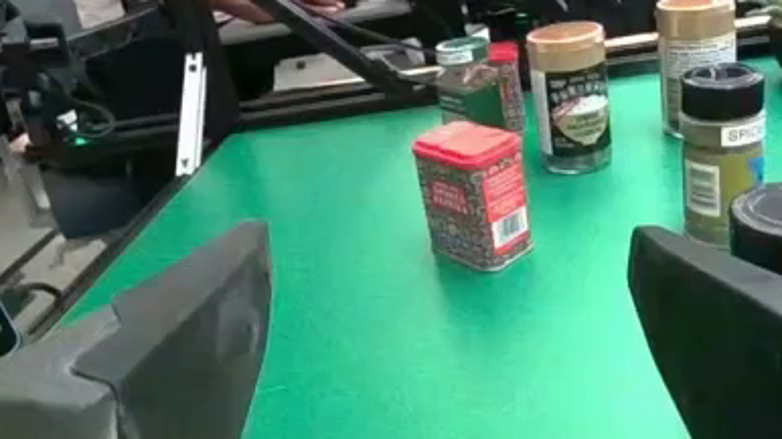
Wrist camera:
Should the end effector go left or right so it's aligned with the dark-lidded jar at (720, 120)?

Right

40 centimeters forward along the gripper axis — would that still leave it short of the dark-lidded jar at (720, 120)? Return a boolean.

False

